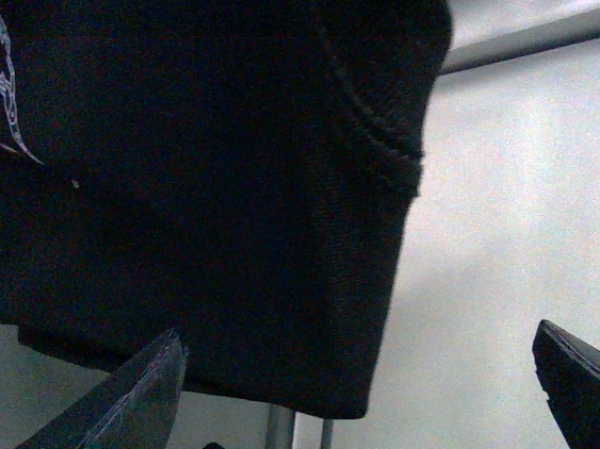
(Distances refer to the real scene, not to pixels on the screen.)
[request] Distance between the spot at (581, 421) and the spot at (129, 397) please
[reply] The spot at (581, 421) and the spot at (129, 397) are 8.8 centimetres apart.
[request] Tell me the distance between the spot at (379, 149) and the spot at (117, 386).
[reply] The actual distance between the spot at (379, 149) and the spot at (117, 386) is close to 6.9 centimetres.
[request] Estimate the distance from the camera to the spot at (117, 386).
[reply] The estimated depth of the spot at (117, 386) from the camera is 7.9 centimetres.
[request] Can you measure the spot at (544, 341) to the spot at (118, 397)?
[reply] The distance from the spot at (544, 341) to the spot at (118, 397) is 9.0 centimetres.
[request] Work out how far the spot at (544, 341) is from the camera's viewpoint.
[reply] Along the camera's viewing axis, the spot at (544, 341) is 9.4 centimetres out.
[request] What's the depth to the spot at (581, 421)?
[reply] The camera is separated from the spot at (581, 421) by 8.1 centimetres.
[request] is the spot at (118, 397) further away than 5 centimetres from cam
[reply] yep
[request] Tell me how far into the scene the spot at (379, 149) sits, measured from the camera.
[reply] In this image, the depth of the spot at (379, 149) is roughly 8.7 centimetres.
